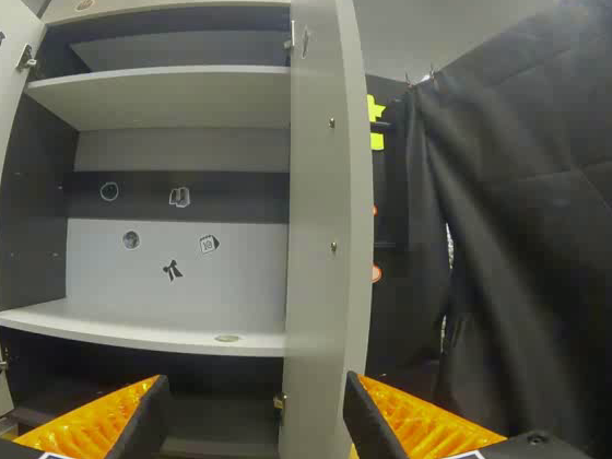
(1) depth of the point at column 426, row 283 relative to the point at column 70, row 427, how much more
Report lengths in cm. No need to be exact.
Solution: 108 cm farther.
(2) How much distance separates the camera from the point at column 50, row 385? Report lengths in cm. No need to be exact.
Solution: That's 48 cm.
(3) Which has the larger distance to the camera, the point at column 450, row 262 or the point at column 351, row 90?
Solution: Looks like the point at column 450, row 262.
